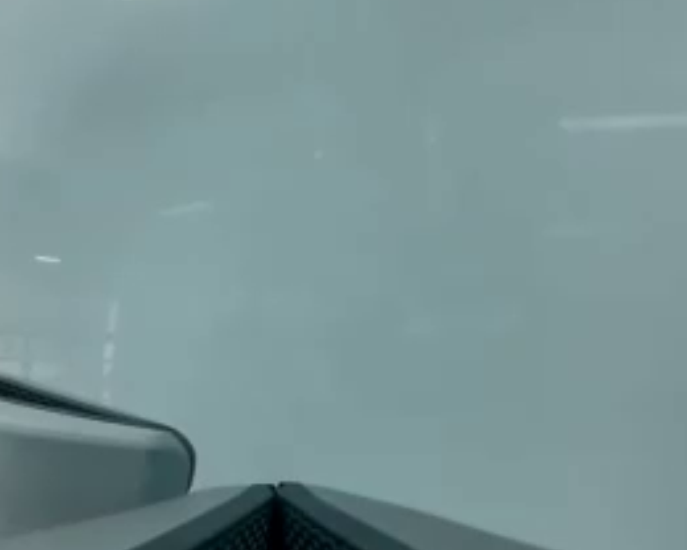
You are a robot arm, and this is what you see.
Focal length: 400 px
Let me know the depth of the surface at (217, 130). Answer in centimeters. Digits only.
19.7
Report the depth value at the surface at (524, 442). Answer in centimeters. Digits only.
12.7
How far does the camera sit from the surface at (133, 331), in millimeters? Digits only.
197
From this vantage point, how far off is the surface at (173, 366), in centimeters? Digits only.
18.4
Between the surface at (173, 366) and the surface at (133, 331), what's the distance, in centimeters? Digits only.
3.6
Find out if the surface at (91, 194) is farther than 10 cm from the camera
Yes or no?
Yes
